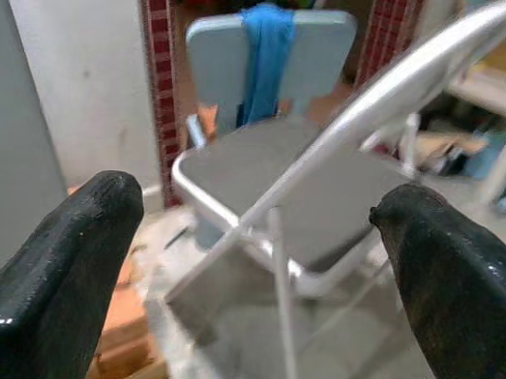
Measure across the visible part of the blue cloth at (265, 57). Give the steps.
Actual size ≈ 24.8 cm
Edges: (264, 119), (267, 3)
Size in pixels = √((267 - 264)² + (119 - 3)²) = 116 px
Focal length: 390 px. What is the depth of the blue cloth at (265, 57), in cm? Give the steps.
Distance from the camera = focal length · actual size / size in pixels = 390 · 24.8 / 116 = 83.4 cm
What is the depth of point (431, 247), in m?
0.079
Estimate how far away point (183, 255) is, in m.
1.132
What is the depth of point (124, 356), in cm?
79.1
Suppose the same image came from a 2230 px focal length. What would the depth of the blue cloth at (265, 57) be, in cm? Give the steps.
Distance from the camera = focal length · actual size / size in pixels = 2230 · 24.8 / 116 = 476.8 cm
